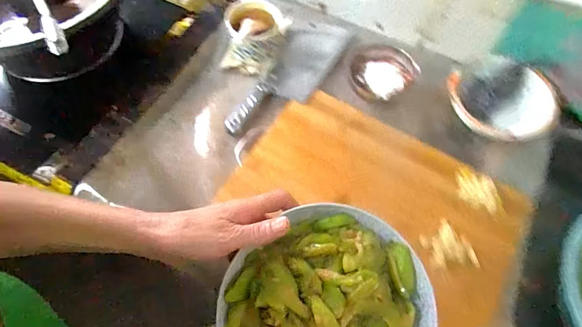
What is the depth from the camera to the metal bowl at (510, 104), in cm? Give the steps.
Edges: (449, 99), (558, 99)
True span parallel to the image plane ≈ 16.8 cm
Span in pixels = 558 - 449 = 109 px
Focal length ≈ 370 px
Depth = focal length * true span / span in pixels = 370 * 16.8 / 109 = 57.0 cm
